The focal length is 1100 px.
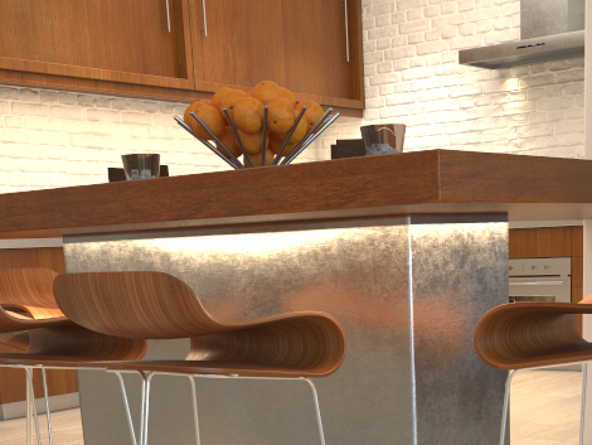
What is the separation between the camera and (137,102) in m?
7.20

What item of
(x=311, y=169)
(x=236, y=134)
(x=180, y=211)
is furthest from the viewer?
(x=236, y=134)

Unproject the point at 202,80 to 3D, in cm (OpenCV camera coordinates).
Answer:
(-55, -81, 703)

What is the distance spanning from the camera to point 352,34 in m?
8.22

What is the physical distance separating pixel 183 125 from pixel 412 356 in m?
0.77

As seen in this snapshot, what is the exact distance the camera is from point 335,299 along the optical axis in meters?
2.24

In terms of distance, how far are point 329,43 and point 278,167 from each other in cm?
635

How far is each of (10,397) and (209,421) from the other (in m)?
3.37

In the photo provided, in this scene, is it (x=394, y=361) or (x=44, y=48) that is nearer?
(x=394, y=361)

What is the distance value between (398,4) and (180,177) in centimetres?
629

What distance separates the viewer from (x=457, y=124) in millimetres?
7708

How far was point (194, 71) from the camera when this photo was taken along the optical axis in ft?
22.8

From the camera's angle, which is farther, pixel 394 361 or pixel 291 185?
pixel 394 361

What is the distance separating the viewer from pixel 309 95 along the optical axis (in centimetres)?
773

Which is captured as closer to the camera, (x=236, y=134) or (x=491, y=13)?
(x=236, y=134)

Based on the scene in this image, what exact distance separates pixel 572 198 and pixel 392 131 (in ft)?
1.43

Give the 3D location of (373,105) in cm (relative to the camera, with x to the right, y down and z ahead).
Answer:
(55, -79, 816)

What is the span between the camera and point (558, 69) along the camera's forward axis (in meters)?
7.23

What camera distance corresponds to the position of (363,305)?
7.20 ft

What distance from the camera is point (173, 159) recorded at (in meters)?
7.39

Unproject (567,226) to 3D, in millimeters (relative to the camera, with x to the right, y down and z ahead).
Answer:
(1572, 15, 6516)

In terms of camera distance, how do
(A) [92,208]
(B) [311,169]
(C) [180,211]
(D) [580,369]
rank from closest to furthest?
(B) [311,169], (C) [180,211], (A) [92,208], (D) [580,369]

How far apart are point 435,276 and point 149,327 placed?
62 cm
